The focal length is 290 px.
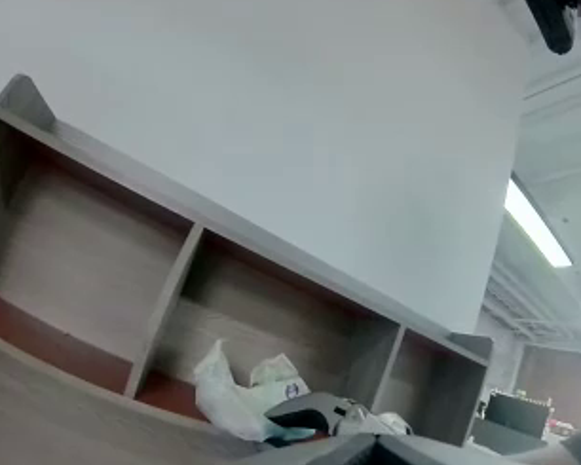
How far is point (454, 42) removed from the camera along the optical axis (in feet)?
2.586

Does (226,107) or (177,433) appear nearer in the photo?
(177,433)

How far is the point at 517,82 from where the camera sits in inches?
36.15

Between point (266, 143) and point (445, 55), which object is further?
point (445, 55)

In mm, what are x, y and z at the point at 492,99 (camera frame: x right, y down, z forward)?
(642, -496, 812)

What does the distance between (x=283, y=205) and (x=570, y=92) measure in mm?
1814

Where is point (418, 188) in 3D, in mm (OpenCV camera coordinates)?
(284, -110, 618)

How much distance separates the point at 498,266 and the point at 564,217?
1385 mm

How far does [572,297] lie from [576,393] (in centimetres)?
167.9

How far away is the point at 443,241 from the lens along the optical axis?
617 millimetres

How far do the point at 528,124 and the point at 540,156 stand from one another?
0.304 meters

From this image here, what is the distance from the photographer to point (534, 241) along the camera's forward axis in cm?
170.1

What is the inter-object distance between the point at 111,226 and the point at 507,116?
1162mm

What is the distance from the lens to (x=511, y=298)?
10.726 feet

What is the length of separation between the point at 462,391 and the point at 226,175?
0.608 meters

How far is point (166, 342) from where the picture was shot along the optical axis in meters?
0.407

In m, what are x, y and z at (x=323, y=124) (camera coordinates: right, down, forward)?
(0.058, -0.213, 0.567)

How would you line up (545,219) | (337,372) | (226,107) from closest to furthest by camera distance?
1. (337,372)
2. (226,107)
3. (545,219)

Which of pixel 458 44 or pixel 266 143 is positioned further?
pixel 458 44

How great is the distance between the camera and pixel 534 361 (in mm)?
3312

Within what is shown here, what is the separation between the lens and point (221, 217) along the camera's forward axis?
0.467 meters

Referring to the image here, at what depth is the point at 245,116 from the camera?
52.3 cm

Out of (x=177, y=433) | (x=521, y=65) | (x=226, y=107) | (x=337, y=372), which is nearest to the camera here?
(x=177, y=433)
